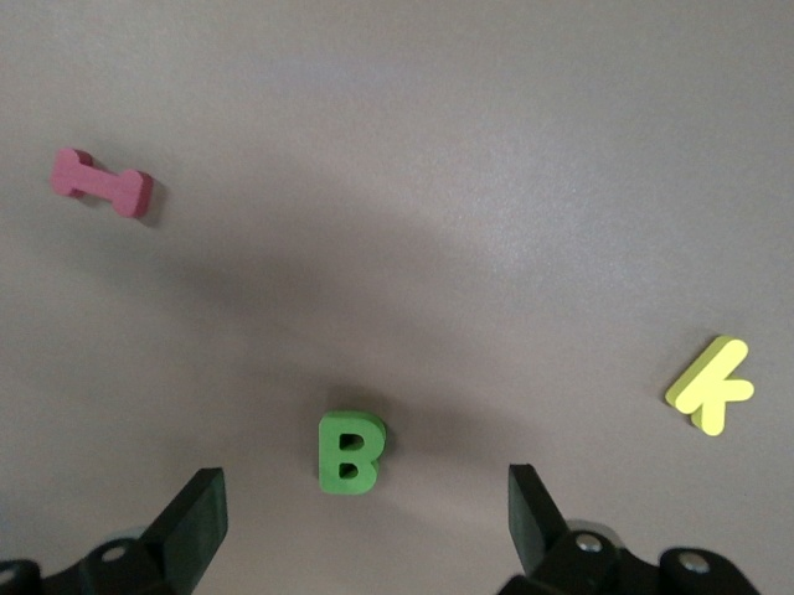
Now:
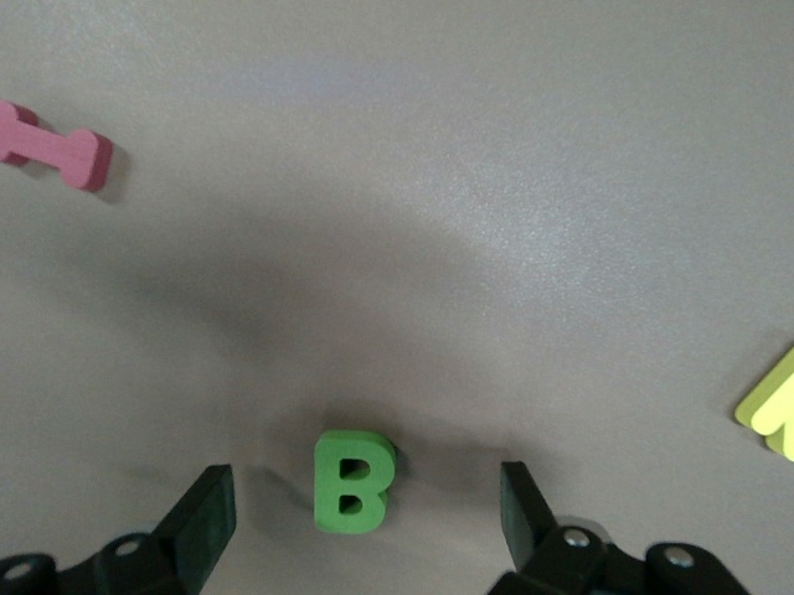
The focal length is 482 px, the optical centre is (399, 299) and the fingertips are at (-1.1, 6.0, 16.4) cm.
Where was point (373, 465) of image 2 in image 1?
[366, 438]
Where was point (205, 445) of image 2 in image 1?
[227, 420]
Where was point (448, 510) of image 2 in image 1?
[430, 473]
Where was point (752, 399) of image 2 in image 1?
[679, 384]
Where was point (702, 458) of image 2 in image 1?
[639, 433]
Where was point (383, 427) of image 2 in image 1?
[378, 401]
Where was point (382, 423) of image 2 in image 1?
[377, 398]
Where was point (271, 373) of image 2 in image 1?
[283, 359]
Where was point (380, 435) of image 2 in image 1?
[372, 415]
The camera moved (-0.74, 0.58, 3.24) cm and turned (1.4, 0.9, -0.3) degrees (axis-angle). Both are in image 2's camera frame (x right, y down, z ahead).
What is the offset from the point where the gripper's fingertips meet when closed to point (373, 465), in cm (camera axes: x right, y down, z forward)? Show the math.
In image 1: (366, 438)
Lens distortion: small
Without the rotation = (366, 438) rotated by (-1.4, -0.9, 0.3) degrees = (357, 451)
Parallax in x = 357 - 373 = -16 px
Pixels from centre = 357 - 399 = -42 px
Depth = (focal length * move right - pixels from centre * move ahead) / parallax = (482 * (-0.74) - (-42) * 3.24) / (-16) = (-356.68 - (-136.08)) / (-16) = -220.6 / (-16) = 13.8 cm
Right of the camera = (x - centre x) * depth / focal length = (373 - 399) * 13.8 / 482 = -0.7 cm
Down from the camera = (y - centre y) * depth / focal length = (465 - 299) * 13.8 / 482 = 4.8 cm
From the fingertips = (right, down, depth) - fingertips = (-0.7, 4.8, 13.8) - (-1.1, 6.0, 16.4) = (0.4, -1.2, -2.6) cm
Between the fingers? maybe
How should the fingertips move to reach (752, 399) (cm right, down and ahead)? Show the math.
In image 1: (679, 384)
Lens distortion: small
Without the rotation = (679, 384) rotated by (-1.4, -0.9, 0.3) degrees = (670, 397)
Parallax in x = 670 - 752 = -82 px
Pixels from centre = 670 - 399 = 271 px
Depth = (focal length * move right - pixels from centre * move ahead) / parallax = (482 * (-0.74) - 271 * 3.24) / (-82) = (-356.68 - 878.04) / (-82) = -1234.72 / (-82) = 15.1 cm
Right of the camera ≈ 11.2 cm
Down from the camera ≈ 3.2 cm
From the fingertips = (right, down, depth) - fingertips = (11.2, 3.2, 15.1) - (-1.1, 6.0, 16.4) = (12.3, -2.8, -1.3) cm
Between the fingers? no
